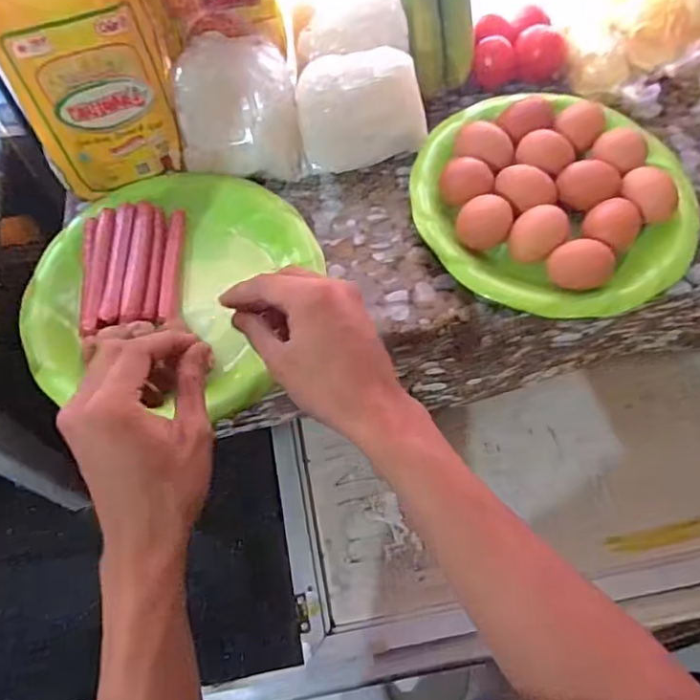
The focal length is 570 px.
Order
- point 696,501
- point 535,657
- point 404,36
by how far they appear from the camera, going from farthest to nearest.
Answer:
point 696,501
point 404,36
point 535,657

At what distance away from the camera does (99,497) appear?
0.32m

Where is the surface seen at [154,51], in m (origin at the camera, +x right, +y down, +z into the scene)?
(-0.158, -0.241, 0.463)

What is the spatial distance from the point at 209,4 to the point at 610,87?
0.37m

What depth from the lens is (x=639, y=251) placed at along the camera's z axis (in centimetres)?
48.4

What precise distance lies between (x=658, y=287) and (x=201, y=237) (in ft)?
1.29

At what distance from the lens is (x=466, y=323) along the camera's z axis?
0.47m

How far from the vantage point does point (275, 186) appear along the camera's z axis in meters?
0.54

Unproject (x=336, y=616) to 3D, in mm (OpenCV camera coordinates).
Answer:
(-14, 266, 571)

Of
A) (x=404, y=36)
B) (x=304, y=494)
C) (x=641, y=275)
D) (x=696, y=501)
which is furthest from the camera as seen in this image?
(x=696, y=501)

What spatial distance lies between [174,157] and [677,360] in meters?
0.61

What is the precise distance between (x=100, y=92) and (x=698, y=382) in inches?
27.60

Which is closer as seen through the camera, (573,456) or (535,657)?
(535,657)

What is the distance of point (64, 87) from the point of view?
452 millimetres

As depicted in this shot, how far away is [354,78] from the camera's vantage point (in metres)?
0.48

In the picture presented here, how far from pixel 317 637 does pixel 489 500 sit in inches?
12.37

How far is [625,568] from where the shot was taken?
652 millimetres

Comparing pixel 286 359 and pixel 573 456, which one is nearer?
pixel 286 359

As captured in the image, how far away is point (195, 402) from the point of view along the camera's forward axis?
341 millimetres

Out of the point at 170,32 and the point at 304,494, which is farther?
the point at 304,494

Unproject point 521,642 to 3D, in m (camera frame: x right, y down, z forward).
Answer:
(0.095, 0.162, 0.317)

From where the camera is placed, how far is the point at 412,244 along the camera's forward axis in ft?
1.67

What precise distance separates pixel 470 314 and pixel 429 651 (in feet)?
1.14
